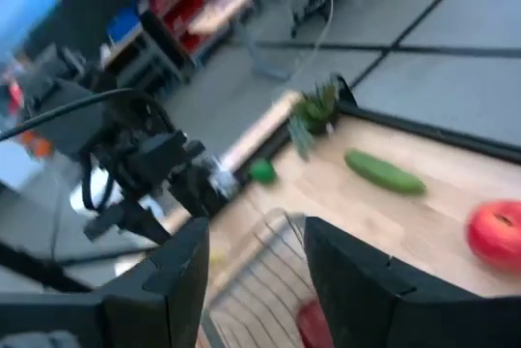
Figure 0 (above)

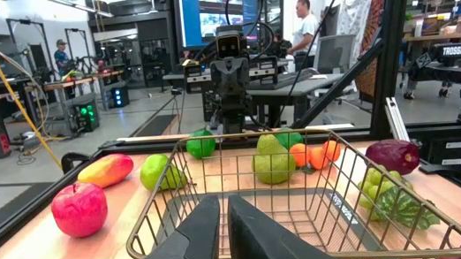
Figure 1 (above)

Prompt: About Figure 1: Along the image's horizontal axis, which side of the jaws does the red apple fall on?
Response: left

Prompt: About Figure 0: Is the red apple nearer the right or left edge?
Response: right

